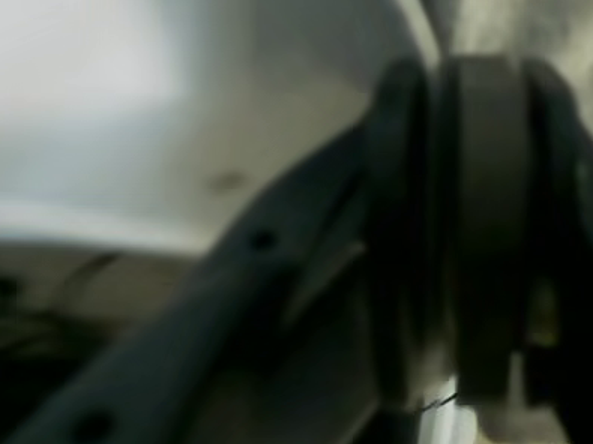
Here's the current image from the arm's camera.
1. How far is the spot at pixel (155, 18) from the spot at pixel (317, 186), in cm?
3.6
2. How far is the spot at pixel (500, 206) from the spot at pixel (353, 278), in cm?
2.0
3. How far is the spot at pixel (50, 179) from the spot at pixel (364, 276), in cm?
4.8
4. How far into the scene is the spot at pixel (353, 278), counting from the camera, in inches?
3.5
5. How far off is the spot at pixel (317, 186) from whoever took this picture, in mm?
96
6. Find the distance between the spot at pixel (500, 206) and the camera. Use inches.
3.7
